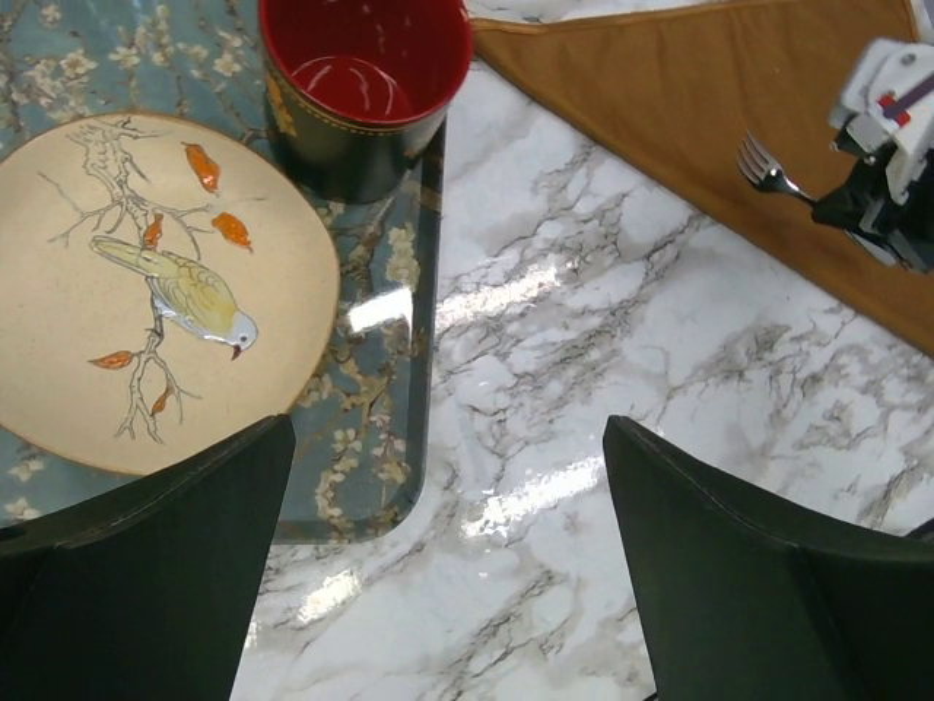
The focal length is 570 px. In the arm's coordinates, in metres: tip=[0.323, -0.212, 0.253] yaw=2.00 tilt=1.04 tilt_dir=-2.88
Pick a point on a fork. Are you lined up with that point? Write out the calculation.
Fork: at (761, 168)
Where the gripper would land if lowered vertically: (362, 434)
Offset right in the picture: about 0.302 m
Offset up in the picture: about 0.208 m
Picture right, in the arm's axes = (cos(yaw), sin(yaw)) = (cos(2.00), sin(2.00)) = (-0.416, 0.909)
Picture up, in the arm's axes = (-sin(yaw), cos(yaw)) = (-0.909, -0.416)
Move = offset right * picture right + offset up * picture up = 0.302 * (-0.416, 0.909) + 0.208 * (-0.909, -0.416) = (-0.315, 0.188) m
Target = tip + move = (0.323, -0.212) + (-0.315, 0.188) = (0.008, -0.024) m
Distance to move = sqrt((-0.315)^2 + 0.188^2) = 0.367 m
Lined up (within 0.02 m)? 0.367 >= 0.02, so no
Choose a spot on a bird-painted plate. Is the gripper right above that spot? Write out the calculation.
Bird-painted plate: at (170, 276)
Where the gripper would land if lowered vertically: (362, 434)
Offset right in the picture: about -0.117 m
Offset up in the picture: about 0.091 m
Picture right, in the arm's axes = (cos(yaw), sin(yaw)) = (cos(2.00), sin(2.00)) = (-0.416, 0.909)
Picture up, in the arm's axes = (-sin(yaw), cos(yaw)) = (-0.909, -0.416)
Move = offset right * picture right + offset up * picture up = -0.117 * (-0.416, 0.909) + 0.091 * (-0.909, -0.416) = (-0.034, -0.144) m
Target = tip + move = (0.323, -0.212) + (-0.034, -0.144) = (0.289, -0.356) m
Distance to move = sqrt((-0.034)^2 + (-0.144)^2) = 0.148 m
Lined up (within 0.02 m)? 0.148 >= 0.02, so no
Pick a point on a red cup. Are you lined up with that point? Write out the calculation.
Red cup: at (365, 73)
Where the gripper would land if lowered vertically: (362, 434)
Offset right in the picture: about -0.008 m
Offset up in the picture: about 0.232 m
Picture right, in the arm's axes = (cos(yaw), sin(yaw)) = (cos(2.00), sin(2.00)) = (-0.416, 0.909)
Picture up, in the arm's axes = (-sin(yaw), cos(yaw)) = (-0.909, -0.416)
Move = offset right * picture right + offset up * picture up = -0.008 * (-0.416, 0.909) + 0.232 * (-0.909, -0.416) = (-0.208, -0.104) m
Target = tip + move = (0.323, -0.212) + (-0.208, -0.104) = (0.115, -0.316) m
Distance to move = sqrt((-0.208)^2 + (-0.104)^2) = 0.233 m
Lined up (within 0.02 m)? 0.233 >= 0.02, so no
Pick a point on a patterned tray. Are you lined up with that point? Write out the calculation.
Patterned tray: at (76, 57)
Where the gripper would land if lowered vertically: (362, 434)
Offset right in the picture: about -0.179 m
Offset up in the picture: about 0.225 m
Picture right, in the arm's axes = (cos(yaw), sin(yaw)) = (cos(2.00), sin(2.00)) = (-0.416, 0.909)
Picture up, in the arm's axes = (-sin(yaw), cos(yaw)) = (-0.909, -0.416)
Move = offset right * picture right + offset up * picture up = -0.179 * (-0.416, 0.909) + 0.225 * (-0.909, -0.416) = (-0.130, -0.256) m
Target = tip + move = (0.323, -0.212) + (-0.130, -0.256) = (0.193, -0.468) m
Distance to move = sqrt((-0.130)^2 + (-0.256)^2) = 0.287 m
Lined up (within 0.02 m)? 0.287 >= 0.02, so no
